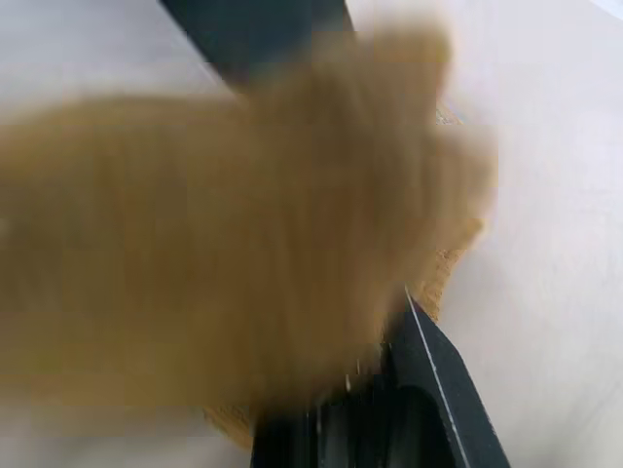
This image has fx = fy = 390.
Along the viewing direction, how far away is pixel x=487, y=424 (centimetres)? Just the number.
5.7

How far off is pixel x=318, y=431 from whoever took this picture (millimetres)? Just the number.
65

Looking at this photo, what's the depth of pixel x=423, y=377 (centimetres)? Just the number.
6.1

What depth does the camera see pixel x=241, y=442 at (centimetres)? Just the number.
7.2

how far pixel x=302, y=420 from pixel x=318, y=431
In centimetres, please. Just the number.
0.3

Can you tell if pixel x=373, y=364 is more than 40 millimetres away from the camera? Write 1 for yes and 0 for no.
1

